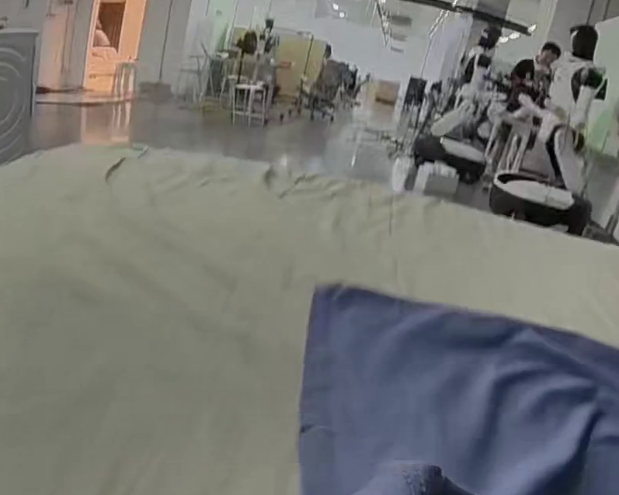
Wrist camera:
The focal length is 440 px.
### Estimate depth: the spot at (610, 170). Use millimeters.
About 3460 mm from the camera.

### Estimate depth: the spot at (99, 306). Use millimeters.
About 414 mm from the camera.

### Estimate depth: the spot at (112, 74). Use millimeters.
About 6652 mm from the camera.

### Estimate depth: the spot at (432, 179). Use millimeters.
About 3422 mm from the camera.

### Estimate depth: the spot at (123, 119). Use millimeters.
About 4759 mm from the camera.

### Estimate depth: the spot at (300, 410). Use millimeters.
About 319 mm from the camera.

